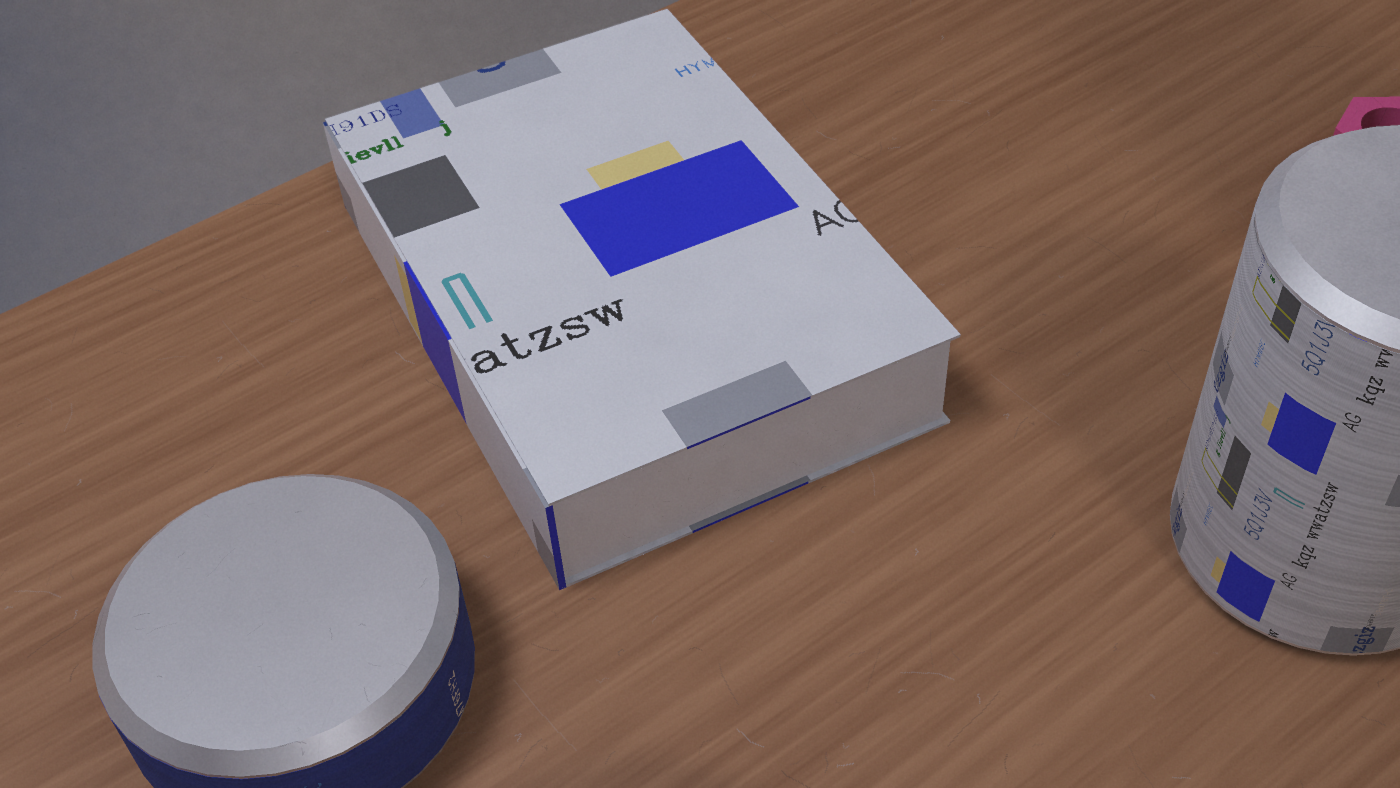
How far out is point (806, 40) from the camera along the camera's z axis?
57.2cm

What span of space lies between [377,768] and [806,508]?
13.4cm

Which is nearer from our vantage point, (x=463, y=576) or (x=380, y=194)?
(x=463, y=576)

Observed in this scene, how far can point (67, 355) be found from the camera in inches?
18.76

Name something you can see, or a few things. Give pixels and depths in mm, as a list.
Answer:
- can (287, 641): 361 mm

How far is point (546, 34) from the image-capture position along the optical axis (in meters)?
2.037

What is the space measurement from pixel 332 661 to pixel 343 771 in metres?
0.024

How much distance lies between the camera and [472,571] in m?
0.416

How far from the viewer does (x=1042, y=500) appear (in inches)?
16.75

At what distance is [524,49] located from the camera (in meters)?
2.017

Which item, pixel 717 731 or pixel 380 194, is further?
pixel 380 194

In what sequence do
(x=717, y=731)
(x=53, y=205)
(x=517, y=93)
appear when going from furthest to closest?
1. (x=53, y=205)
2. (x=517, y=93)
3. (x=717, y=731)

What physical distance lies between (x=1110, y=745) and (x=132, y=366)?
298 mm

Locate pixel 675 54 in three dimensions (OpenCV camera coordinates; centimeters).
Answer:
(-0.8, -10.9, 51.0)

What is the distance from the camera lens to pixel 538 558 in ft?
1.373

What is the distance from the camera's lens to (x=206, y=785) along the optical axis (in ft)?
1.140

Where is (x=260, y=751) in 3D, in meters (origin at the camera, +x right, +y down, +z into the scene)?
(-0.095, 0.077, 0.343)

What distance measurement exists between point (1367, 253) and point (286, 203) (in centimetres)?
33.7
